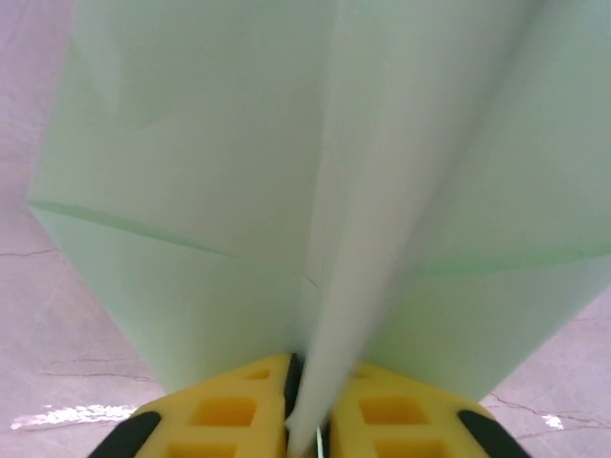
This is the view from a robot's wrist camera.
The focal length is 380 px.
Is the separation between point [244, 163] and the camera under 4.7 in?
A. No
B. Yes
B
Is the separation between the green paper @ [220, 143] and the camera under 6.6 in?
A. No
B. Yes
B
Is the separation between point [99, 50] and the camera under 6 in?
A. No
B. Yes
B
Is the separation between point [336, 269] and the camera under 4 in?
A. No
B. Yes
B
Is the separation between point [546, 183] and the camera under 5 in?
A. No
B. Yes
B
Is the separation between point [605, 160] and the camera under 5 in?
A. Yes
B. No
A
